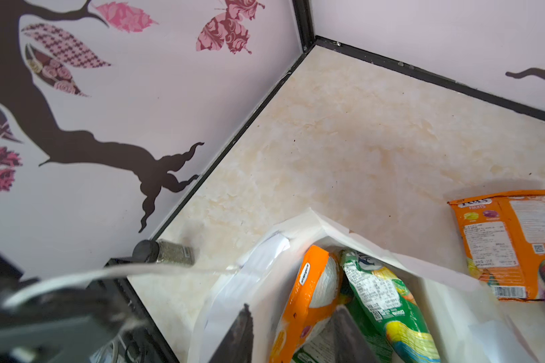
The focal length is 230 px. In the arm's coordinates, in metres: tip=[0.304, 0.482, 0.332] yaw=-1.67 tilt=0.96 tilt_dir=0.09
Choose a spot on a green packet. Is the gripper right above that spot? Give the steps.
Green packet: pixel (314, 357)
Spot straight below the gripper: (340, 313)
Offset right in the picture: about -0.038 m
Offset up in the picture: about -0.051 m
Picture right, in the arm's axes = (cos(yaw), sin(yaw)) = (cos(-1.67), sin(-1.67)) = (-0.099, -0.995)
Picture up, in the arm's axes = (-sin(yaw), cos(yaw)) = (0.995, -0.099)
Move = offset right * picture right + offset up * picture up = -0.038 * (-0.099, -0.995) + (-0.051) * (0.995, -0.099) = (-0.047, 0.043) m
New position = tip + move = (0.304, 0.482) + (-0.047, 0.043) = (0.257, 0.525) m
Distance to move = sqrt((-0.047)^2 + 0.043^2) = 0.064 m
Lined up (within 0.02 m)? 0.064 >= 0.02, so no
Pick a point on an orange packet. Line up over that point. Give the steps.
Orange packet: pixel (520, 256)
Spot straight below the gripper: (340, 313)
Offset right in the picture: about 0.248 m
Offset up in the picture: about 0.062 m
Picture right, in the arm's axes = (cos(yaw), sin(yaw)) = (cos(-1.67), sin(-1.67)) = (-0.099, -0.995)
Picture up, in the arm's axes = (-sin(yaw), cos(yaw)) = (0.995, -0.099)
Move = offset right * picture right + offset up * picture up = 0.248 * (-0.099, -0.995) + 0.062 * (0.995, -0.099) = (0.037, -0.253) m
New position = tip + move = (0.304, 0.482) + (0.037, -0.253) = (0.341, 0.229) m
Distance to move = sqrt(0.037^2 + (-0.253)^2) = 0.256 m
Lined up before moving (within 0.02 m)? 0.256 >= 0.02, so no
